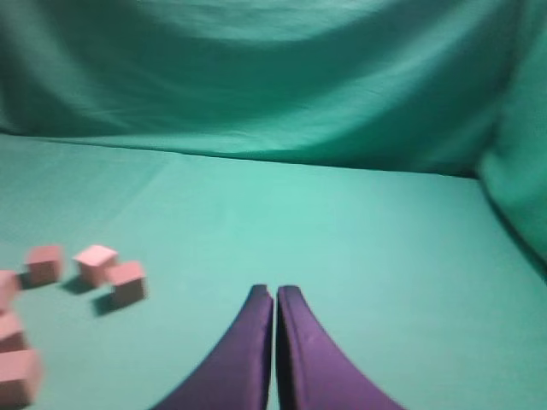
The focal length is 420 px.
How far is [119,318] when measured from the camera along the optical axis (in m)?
0.388

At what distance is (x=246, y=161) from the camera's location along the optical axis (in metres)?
0.715

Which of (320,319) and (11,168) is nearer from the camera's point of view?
(320,319)

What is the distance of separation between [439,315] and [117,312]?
301 millimetres

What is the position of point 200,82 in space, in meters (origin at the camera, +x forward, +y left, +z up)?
(0.746, 0.133, 0.190)

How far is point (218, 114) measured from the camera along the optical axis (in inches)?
30.15

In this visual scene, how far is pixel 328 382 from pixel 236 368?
0.055 ft

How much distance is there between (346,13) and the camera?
0.638 meters

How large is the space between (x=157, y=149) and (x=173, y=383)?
53.6cm

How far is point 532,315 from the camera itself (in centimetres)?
39.5

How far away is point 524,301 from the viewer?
41.2cm

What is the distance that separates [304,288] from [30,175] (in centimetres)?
50.5

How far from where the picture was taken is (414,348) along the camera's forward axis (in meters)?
0.360

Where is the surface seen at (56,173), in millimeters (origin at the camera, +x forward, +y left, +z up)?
(681, 352, 25)

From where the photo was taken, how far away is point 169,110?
787 mm

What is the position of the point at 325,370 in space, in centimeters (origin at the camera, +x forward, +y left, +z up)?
(7.6, -0.9, -3.3)

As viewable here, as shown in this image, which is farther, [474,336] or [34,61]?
[34,61]

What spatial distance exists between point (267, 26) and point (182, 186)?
290mm

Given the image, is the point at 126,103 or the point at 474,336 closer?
the point at 474,336

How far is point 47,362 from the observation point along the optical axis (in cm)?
34.4

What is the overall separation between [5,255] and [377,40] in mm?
579
